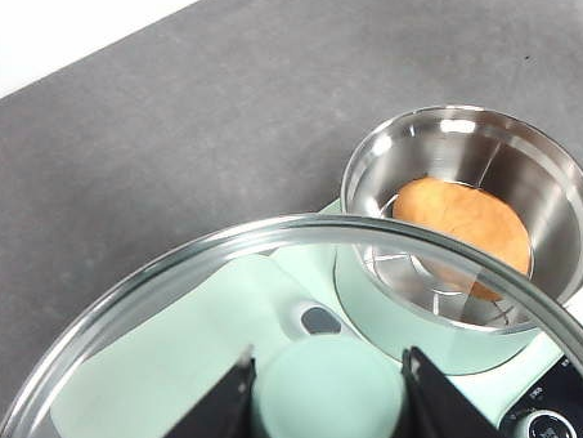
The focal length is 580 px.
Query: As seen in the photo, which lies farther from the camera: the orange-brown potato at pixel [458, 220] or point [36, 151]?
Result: point [36, 151]
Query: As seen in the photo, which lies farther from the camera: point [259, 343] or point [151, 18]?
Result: point [151, 18]
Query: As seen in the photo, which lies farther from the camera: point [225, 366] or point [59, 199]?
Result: point [59, 199]
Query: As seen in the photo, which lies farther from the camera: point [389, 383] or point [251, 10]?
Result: point [251, 10]
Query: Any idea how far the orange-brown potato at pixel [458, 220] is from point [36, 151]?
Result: 38.4 centimetres
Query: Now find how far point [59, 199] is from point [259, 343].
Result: 25.2 centimetres
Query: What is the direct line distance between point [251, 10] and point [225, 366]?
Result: 42.5 centimetres
